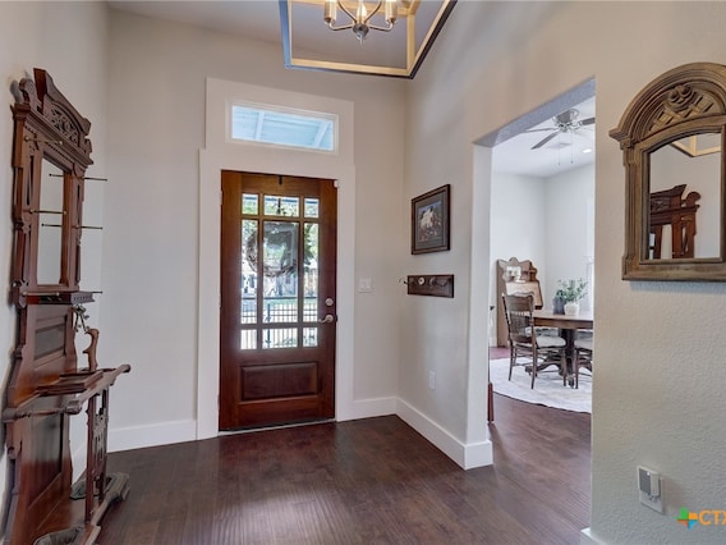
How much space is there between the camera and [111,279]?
2761 mm

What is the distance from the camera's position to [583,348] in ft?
14.2

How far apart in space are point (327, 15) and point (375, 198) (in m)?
1.72

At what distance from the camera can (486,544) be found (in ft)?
5.78

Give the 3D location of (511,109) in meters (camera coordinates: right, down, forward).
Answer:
(0.83, -0.91, 2.14)

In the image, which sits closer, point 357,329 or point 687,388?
point 687,388

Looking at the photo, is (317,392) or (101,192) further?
(317,392)

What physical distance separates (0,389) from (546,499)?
2592 mm

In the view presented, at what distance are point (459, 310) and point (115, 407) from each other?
249 centimetres

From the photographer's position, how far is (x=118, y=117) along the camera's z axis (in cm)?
280

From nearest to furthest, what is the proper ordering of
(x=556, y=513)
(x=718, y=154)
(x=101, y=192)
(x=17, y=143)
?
(x=718, y=154), (x=17, y=143), (x=556, y=513), (x=101, y=192)

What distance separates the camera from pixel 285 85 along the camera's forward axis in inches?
126

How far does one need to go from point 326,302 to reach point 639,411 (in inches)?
91.5

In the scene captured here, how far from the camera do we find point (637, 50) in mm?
1451

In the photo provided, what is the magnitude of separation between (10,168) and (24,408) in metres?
0.95

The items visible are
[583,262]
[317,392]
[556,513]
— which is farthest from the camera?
[583,262]

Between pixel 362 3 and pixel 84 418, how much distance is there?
285cm

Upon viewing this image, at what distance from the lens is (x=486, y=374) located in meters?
2.54

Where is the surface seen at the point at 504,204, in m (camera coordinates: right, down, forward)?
(2.49, -1.20, 6.73)

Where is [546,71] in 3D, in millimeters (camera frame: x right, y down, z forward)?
(912, -998, 1894)

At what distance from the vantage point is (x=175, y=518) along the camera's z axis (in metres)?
1.99

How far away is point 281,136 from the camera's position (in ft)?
10.7

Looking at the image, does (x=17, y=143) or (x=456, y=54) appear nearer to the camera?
(x=17, y=143)
